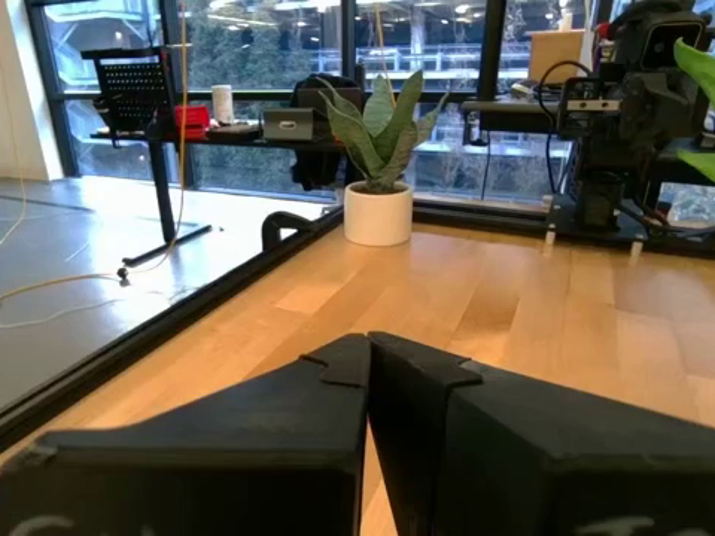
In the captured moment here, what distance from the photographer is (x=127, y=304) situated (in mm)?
2262

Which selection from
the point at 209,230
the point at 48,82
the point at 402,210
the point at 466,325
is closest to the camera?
the point at 466,325

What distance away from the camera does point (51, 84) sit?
3716 millimetres

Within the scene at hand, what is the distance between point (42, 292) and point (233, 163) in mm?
1680

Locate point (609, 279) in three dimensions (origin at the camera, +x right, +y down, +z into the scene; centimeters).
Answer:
(30.7, 1.4, 61.0)

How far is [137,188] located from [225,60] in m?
1.474

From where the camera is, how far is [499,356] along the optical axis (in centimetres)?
43.9

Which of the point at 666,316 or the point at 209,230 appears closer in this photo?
the point at 666,316

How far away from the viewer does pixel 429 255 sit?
681mm

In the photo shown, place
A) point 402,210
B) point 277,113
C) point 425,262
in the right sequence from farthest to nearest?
point 277,113
point 402,210
point 425,262

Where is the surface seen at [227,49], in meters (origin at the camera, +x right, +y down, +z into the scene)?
(-0.886, -1.478, 3.207)

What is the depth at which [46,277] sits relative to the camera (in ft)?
8.250

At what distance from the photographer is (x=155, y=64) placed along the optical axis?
2191 mm

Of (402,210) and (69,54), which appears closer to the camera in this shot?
(402,210)

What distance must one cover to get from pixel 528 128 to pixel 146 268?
2.207 m

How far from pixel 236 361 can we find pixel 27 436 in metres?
0.164

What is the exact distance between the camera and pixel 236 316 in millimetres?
499

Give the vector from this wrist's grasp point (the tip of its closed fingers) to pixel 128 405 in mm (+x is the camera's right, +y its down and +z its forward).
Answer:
(-177, 85, 245)

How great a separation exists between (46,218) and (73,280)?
4.262 ft

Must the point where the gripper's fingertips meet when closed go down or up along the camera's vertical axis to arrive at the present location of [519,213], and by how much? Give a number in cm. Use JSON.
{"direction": "up", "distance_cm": 11.2}

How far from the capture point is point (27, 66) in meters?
3.645

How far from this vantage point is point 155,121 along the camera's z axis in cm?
228.9

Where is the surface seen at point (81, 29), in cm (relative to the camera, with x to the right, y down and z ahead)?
(-210.7, -182.5, 351.3)

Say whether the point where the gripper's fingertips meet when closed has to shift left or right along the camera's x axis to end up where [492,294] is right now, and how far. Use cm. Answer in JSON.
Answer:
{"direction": "right", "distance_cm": 15.1}

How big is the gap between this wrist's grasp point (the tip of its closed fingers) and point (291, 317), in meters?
0.397

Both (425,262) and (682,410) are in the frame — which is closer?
(682,410)

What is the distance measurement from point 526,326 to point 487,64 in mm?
1027
